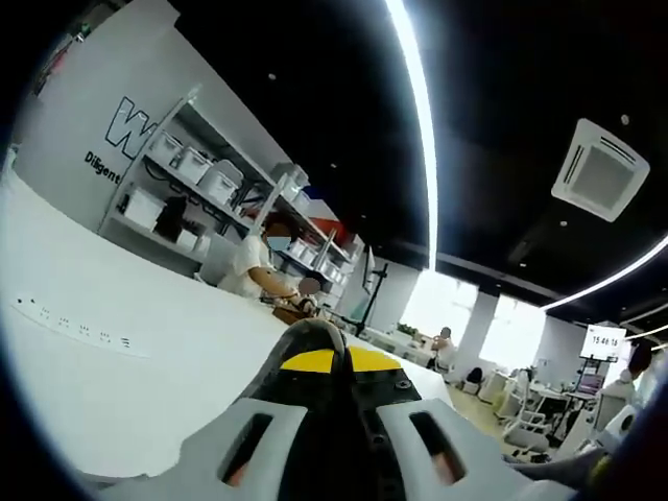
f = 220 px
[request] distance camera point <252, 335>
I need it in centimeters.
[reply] It's 66.3 centimeters away.
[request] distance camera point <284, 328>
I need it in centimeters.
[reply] It's 99.8 centimeters away.
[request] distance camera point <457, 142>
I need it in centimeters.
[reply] It's 193.8 centimeters away.
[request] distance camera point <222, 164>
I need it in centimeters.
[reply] It's 181.0 centimeters away.
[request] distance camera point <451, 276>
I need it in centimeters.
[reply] It's 500.0 centimeters away.
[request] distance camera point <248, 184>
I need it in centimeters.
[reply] It's 273.2 centimeters away.
